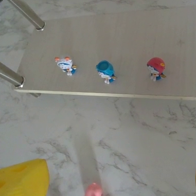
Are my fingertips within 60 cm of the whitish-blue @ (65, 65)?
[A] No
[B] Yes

B

